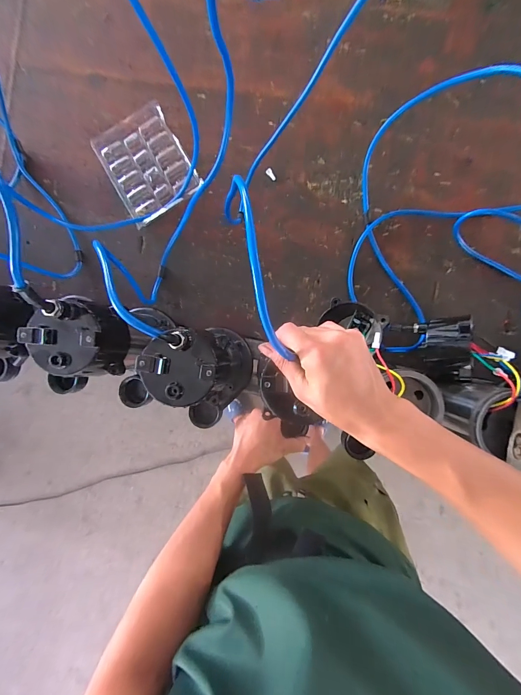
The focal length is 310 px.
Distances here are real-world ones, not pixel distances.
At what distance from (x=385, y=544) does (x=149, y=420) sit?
1.20 metres

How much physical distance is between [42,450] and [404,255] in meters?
1.68

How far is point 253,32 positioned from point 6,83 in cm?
47.5

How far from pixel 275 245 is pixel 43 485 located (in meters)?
1.59

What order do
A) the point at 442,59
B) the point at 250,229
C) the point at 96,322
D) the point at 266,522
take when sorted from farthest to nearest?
the point at 442,59 → the point at 266,522 → the point at 96,322 → the point at 250,229

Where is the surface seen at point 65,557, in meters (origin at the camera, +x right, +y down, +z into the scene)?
(-0.931, 1.006, 1.470)

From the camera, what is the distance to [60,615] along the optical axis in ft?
4.89

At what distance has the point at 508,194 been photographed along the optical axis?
0.53m

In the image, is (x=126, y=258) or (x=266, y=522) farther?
(x=126, y=258)

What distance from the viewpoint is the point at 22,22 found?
580 mm

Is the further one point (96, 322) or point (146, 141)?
point (146, 141)

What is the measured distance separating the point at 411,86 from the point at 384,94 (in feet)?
0.15

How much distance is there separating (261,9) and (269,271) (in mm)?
479

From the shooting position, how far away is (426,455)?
256 millimetres

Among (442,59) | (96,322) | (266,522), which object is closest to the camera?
(96,322)

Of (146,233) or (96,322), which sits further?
(146,233)

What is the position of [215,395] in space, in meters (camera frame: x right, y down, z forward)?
(-0.055, 0.058, 0.377)

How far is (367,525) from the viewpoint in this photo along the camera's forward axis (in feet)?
1.54

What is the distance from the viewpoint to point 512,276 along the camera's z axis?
525mm

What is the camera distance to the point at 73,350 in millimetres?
344

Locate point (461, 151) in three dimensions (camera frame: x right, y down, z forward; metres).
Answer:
(0.346, -0.337, 0.529)

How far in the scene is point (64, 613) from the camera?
1485mm

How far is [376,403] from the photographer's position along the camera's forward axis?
0.27 m
